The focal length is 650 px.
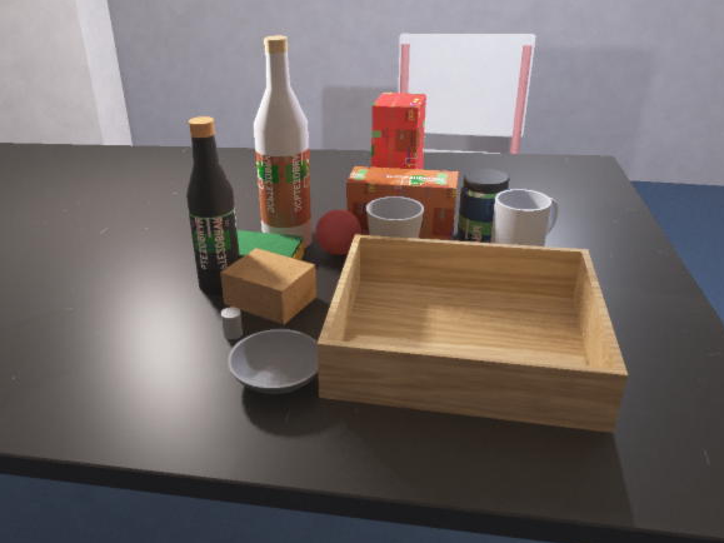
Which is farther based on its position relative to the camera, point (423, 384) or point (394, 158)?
point (394, 158)

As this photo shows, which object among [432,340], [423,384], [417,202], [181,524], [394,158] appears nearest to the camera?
[423,384]

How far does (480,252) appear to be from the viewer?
84.3cm

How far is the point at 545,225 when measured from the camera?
2.993 ft

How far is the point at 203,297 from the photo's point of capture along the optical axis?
85.8 cm

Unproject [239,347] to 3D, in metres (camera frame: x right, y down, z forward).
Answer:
(-0.137, 0.085, 0.722)

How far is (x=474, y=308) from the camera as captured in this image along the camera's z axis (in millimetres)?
834

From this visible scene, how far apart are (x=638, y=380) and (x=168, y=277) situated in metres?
0.604

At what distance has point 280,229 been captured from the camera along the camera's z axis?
95.2 cm

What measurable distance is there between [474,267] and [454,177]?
168 mm

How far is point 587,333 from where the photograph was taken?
29.95 inches

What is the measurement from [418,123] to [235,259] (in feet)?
1.115

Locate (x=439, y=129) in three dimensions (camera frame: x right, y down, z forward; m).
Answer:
(0.264, -0.488, 2.269)

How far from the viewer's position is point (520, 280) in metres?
0.855

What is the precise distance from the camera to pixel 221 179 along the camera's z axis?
0.801m

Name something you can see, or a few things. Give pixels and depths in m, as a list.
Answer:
- bottle [283,150]: 0.892 m
- mug [520,220]: 0.894 m
- ball [336,232]: 0.919 m
- bowl [274,360]: 0.734 m

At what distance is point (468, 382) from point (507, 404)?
4.5 cm

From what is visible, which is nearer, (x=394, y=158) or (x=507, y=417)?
(x=507, y=417)
